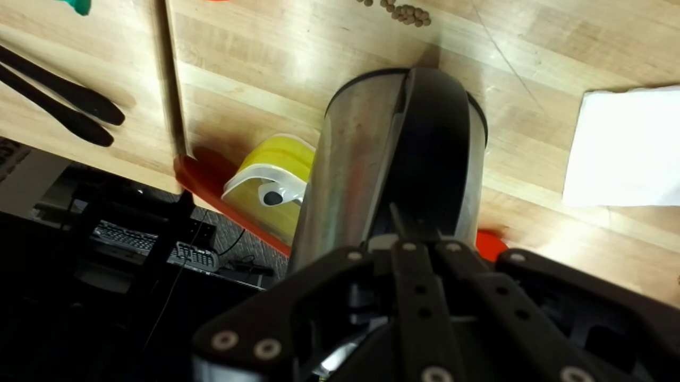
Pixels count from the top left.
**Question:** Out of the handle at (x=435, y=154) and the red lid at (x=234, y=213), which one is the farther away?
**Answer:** The red lid

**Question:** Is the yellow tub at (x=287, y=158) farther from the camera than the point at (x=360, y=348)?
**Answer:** Yes

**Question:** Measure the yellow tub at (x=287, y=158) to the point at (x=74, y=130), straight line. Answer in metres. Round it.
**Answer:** Approx. 0.28 metres

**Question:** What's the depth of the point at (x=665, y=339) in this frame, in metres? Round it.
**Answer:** Approx. 0.09 metres

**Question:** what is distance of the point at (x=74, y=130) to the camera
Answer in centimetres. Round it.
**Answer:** Approx. 49 centimetres

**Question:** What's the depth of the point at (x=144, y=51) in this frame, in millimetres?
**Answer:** Approx. 378 millimetres

